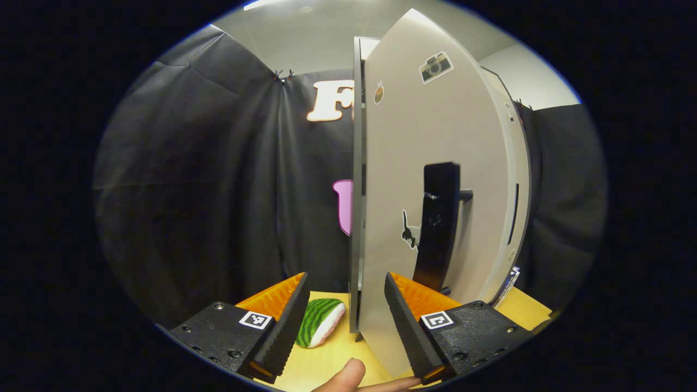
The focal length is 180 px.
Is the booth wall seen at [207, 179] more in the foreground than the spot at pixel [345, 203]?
Yes
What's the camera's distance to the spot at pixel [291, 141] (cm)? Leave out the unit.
78
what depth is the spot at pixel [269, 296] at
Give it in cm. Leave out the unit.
9
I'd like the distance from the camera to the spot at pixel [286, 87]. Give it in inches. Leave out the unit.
29
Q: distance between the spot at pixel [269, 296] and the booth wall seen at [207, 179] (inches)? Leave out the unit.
20
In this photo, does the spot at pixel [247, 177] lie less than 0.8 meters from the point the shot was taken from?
Yes
